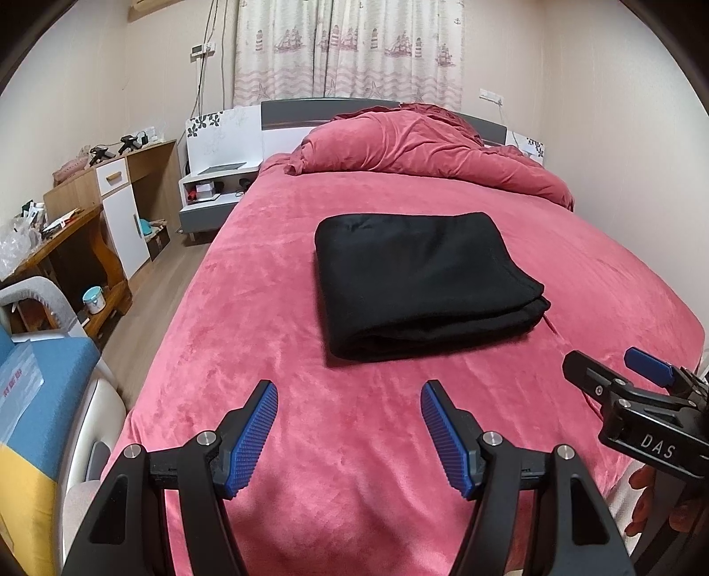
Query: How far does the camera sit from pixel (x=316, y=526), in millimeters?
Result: 163 millimeters.
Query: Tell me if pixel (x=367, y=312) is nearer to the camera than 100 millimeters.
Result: No.
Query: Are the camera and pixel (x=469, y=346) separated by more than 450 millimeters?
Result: No.
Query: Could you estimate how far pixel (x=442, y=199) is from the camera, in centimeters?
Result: 80.1 centimeters.
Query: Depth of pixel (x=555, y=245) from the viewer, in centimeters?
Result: 60.6 centimeters.
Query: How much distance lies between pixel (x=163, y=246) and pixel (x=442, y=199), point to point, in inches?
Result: 69.5 inches.
